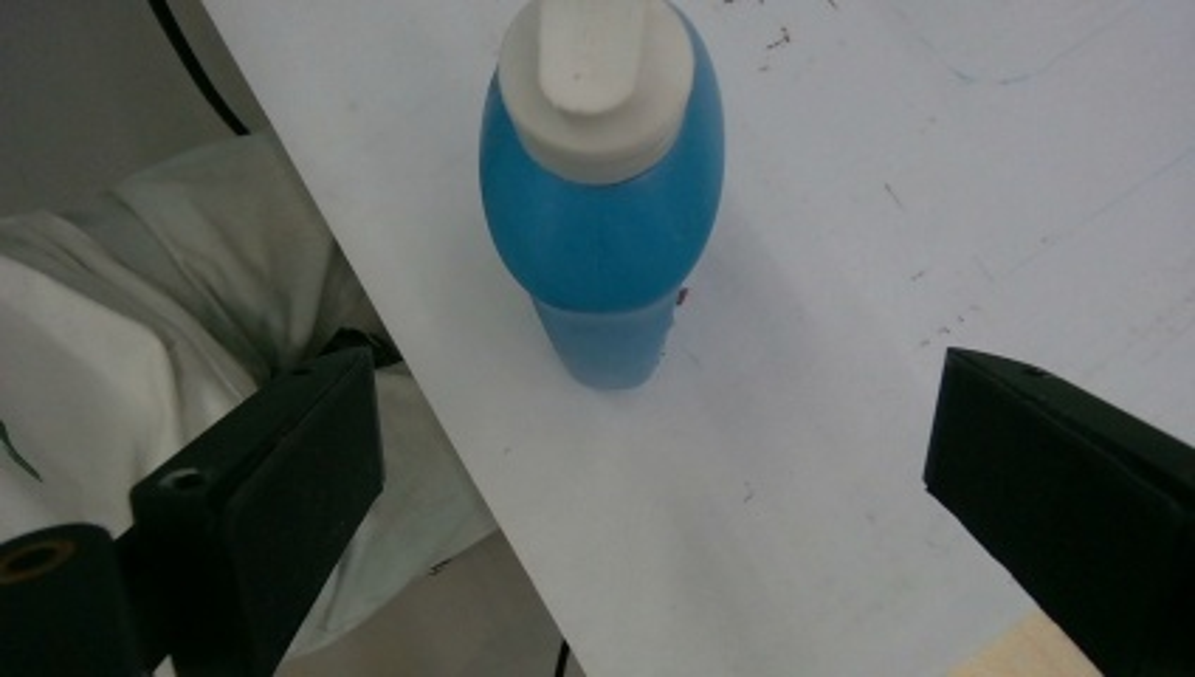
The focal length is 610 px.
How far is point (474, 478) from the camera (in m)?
0.278
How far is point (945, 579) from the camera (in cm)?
26.1
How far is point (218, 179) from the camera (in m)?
0.446
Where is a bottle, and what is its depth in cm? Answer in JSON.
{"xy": [604, 102], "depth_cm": 9.0}
